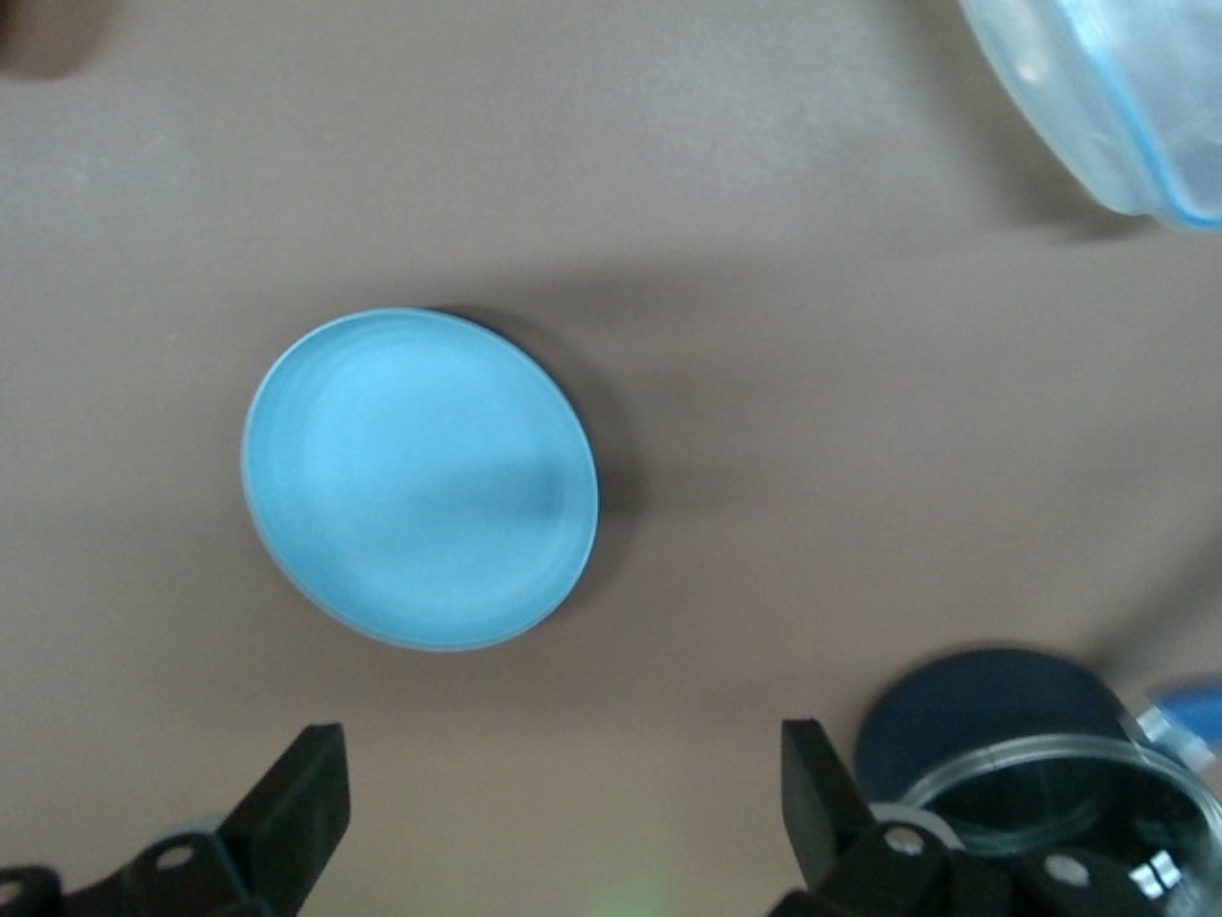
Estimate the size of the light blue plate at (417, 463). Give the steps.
Actual size ≈ 20.2 cm
Edge pixels: (245, 479), (594, 479)
Apparent size = 594 - 245 = 349 px
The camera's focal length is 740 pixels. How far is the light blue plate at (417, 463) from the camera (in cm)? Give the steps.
Depth = focal length * actual size / apparent size = 740 * 20.2 / 349 = 42.8 cm
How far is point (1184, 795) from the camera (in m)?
0.351
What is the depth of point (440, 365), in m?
0.403
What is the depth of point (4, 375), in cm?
43.8
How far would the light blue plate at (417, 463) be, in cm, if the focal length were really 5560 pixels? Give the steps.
Depth = focal length * actual size / apparent size = 5560 * 20.2 / 349 = 321.8 cm
